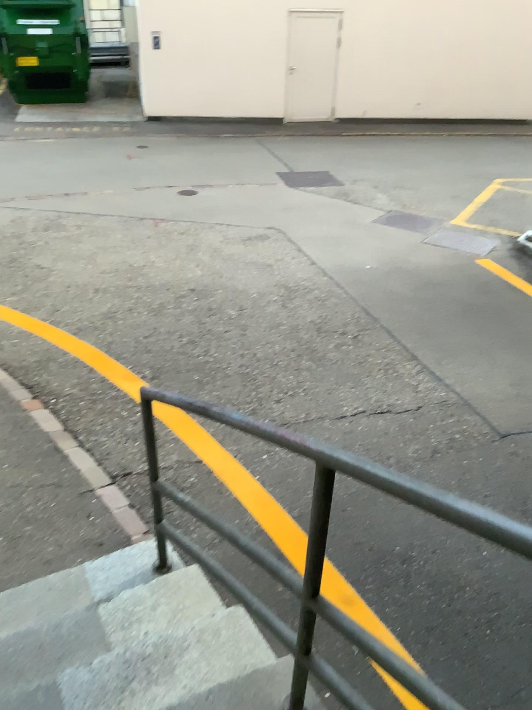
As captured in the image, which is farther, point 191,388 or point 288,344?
point 288,344

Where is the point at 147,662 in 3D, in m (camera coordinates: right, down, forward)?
(-0.39, 1.04, 1.94)

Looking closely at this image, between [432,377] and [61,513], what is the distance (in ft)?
8.38

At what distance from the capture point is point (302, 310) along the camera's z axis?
4.93 meters

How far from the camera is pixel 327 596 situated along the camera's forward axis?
256 cm

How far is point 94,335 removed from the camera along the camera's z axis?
179 inches

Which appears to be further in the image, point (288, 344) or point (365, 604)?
point (288, 344)

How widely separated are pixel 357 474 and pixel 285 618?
1594mm

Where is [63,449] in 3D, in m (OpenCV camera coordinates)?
(-1.15, 0.58, 3.37)

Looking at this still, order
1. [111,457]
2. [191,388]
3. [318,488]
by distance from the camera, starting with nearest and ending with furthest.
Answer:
[318,488] → [111,457] → [191,388]

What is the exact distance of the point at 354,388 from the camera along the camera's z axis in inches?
157

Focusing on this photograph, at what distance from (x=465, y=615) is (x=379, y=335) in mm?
2444

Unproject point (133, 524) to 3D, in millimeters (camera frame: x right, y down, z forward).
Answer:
(-643, 861, 2869)

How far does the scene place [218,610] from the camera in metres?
2.21

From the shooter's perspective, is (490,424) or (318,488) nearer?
(318,488)

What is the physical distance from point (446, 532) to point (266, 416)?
4.29 feet

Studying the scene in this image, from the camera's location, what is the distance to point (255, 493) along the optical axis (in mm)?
1972

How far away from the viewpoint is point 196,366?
4211 millimetres

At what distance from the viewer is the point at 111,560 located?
2609mm

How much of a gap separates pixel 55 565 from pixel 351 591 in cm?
132

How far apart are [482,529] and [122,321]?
4133mm

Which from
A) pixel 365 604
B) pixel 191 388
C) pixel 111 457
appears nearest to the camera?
pixel 365 604

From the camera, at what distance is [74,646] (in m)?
2.11
